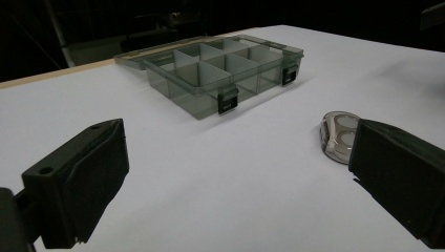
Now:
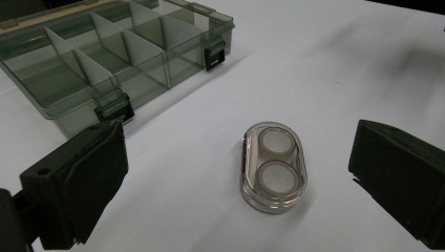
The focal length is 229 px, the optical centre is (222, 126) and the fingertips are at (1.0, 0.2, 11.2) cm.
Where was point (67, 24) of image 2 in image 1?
[184, 50]
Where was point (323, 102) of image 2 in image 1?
[379, 109]
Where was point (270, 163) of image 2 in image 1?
[345, 132]
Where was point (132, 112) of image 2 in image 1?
[236, 104]
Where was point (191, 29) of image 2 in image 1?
[274, 55]
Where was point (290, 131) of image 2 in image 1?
[356, 117]
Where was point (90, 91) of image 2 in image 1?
[219, 82]
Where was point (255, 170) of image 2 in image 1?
[336, 135]
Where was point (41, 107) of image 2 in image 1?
[192, 87]
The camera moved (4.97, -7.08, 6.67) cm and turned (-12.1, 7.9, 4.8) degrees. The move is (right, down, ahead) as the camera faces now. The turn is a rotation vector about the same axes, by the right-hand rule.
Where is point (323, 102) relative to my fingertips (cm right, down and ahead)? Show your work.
Match in image 1: (379, 109)
Lens distortion: small
With the camera's turn undone = (379, 109) rotated by (12.1, -7.9, -4.8) degrees = (338, 51)
Parallax in y = 51 - 102 = -51 px
Pixels from centre = 51 - 126 = -75 px
Depth = (focal length * move down - pixels from centre * move ahead) / parallax = (229 * (-7.08) - (-75) * 6.67) / (-51) = (-1621.32 - (-500.25)) / (-51) = -1121.07 / (-51) = 22.0 cm
Right of the camera = (x - centre x) * depth / focal length = (323 - 222) * 22.0 / 229 = 9.7 cm
Down from the camera = (y - centre y) * depth / focal length = (102 - 126) * 22.0 / 229 = -2.3 cm
Offset = (right, down, depth) - fingertips = (9.7, -2.3, 22.0) - (1.0, 0.2, 11.2) = (8.7, -2.5, 10.8) cm
If I closed now, would that point be between the fingertips? no
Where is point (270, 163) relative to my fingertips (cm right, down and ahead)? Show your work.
Match in image 1: (345, 132)
Lens distortion: small
With the camera's turn undone = (345, 132) rotated by (12.1, -7.9, -4.8) degrees = (307, 76)
Parallax in y = 76 - 163 = -87 px
Pixels from centre = 76 - 126 = -50 px
Depth = (focal length * move down - pixels from centre * move ahead) / parallax = (229 * (-7.08) - (-50) * 6.67) / (-87) = (-1621.32 - (-333.5)) / (-87) = -1287.82 / (-87) = 14.8 cm
Right of the camera = (x - centre x) * depth / focal length = (270 - 222) * 14.8 / 229 = 3.1 cm
Down from the camera = (y - centre y) * depth / focal length = (163 - 126) * 14.8 / 229 = 2.4 cm
Offset = (right, down, depth) - fingertips = (3.1, 2.4, 14.8) - (1.0, 0.2, 11.2) = (2.1, 2.2, 3.6) cm
If I closed now, would that point be between the fingertips? no
